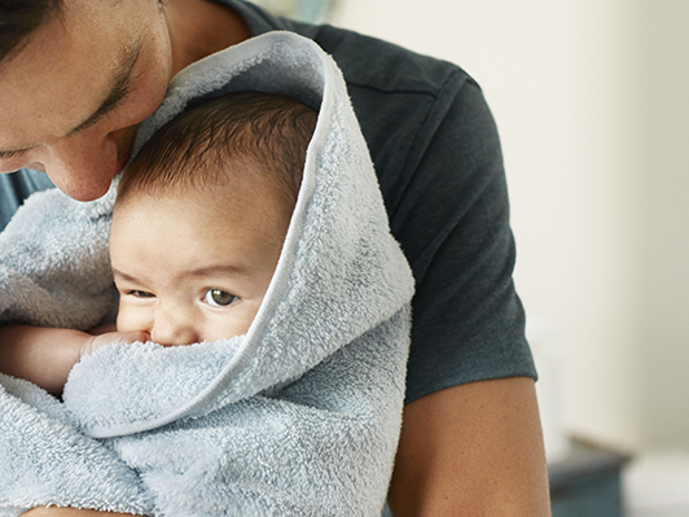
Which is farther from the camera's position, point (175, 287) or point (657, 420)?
point (657, 420)

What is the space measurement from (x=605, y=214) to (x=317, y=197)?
1667mm

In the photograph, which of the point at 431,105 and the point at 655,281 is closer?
the point at 431,105

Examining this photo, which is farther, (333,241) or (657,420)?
(657,420)

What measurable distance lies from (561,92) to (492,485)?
156cm

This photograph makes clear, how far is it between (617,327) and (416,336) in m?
1.59

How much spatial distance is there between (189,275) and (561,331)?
1648mm

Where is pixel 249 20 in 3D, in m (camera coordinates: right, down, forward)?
(-0.07, -0.17, 0.94)

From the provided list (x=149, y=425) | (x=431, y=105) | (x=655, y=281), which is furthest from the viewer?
(x=655, y=281)

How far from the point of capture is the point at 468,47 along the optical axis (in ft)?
7.32

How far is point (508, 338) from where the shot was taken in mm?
883

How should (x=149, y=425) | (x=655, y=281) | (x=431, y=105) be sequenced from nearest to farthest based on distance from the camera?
1. (x=149, y=425)
2. (x=431, y=105)
3. (x=655, y=281)

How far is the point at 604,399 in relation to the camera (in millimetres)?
2452

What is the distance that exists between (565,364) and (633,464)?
222 mm

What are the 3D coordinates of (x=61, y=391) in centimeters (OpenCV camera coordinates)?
(-19, 9, 86)

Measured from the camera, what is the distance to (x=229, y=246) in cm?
80

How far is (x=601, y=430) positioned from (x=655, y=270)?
314mm

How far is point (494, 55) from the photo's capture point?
2.26 m

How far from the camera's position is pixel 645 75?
233 centimetres

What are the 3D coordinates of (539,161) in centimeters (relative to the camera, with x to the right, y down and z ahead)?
(34, -17, 232)

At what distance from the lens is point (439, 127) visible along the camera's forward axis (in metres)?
0.92

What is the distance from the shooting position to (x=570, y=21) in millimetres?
2284

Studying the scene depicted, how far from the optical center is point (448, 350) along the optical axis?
874 millimetres
